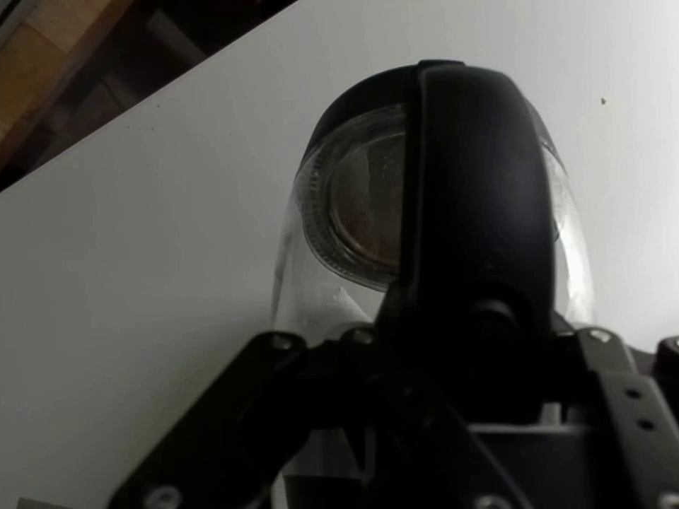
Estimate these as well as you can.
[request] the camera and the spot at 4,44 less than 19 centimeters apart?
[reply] No.
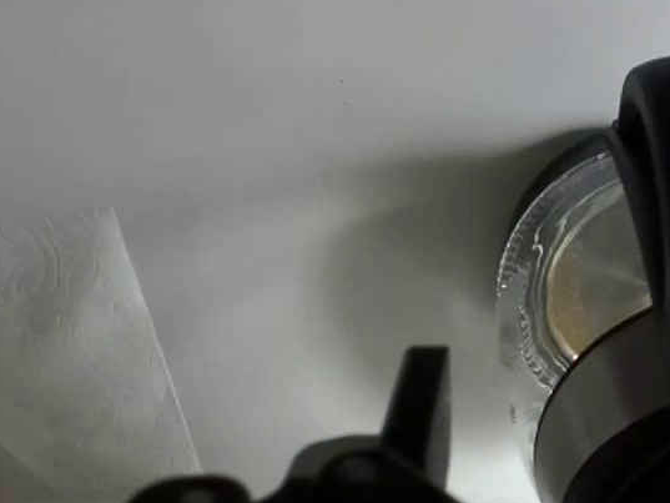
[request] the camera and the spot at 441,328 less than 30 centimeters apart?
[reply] No.
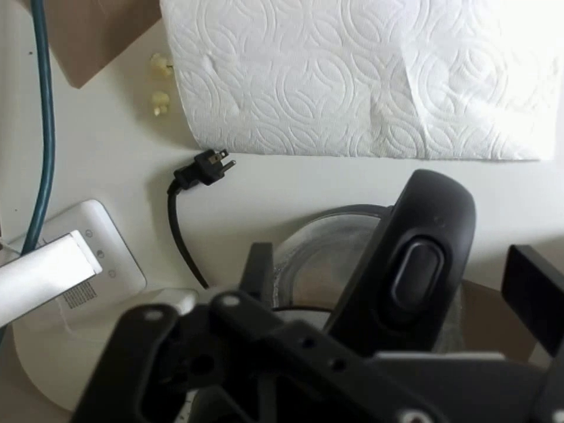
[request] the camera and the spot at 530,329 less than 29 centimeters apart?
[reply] Yes.
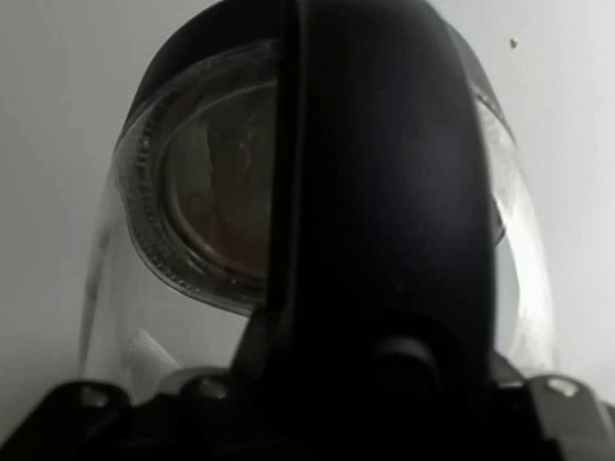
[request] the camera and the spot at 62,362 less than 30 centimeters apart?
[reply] No.
